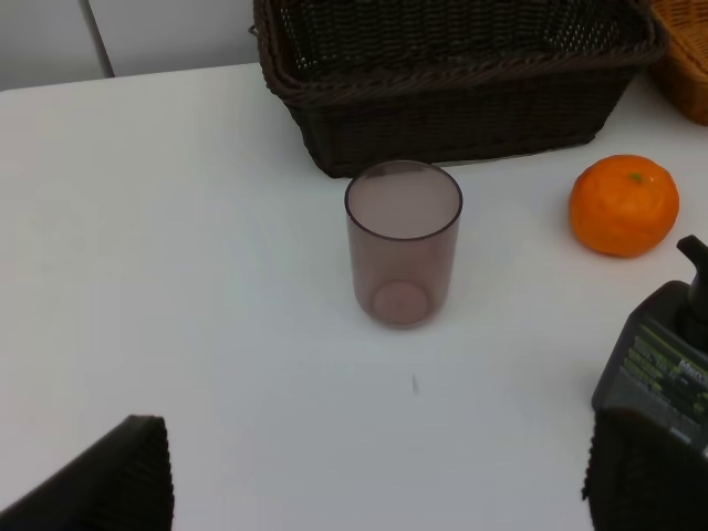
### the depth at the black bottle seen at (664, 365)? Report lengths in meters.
0.338 m

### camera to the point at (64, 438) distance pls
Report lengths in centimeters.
41.4 cm

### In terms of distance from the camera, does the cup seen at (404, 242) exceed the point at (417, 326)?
No

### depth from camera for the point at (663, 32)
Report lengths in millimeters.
507 mm

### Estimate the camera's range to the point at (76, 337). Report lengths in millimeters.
462 mm

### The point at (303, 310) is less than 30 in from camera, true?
Yes

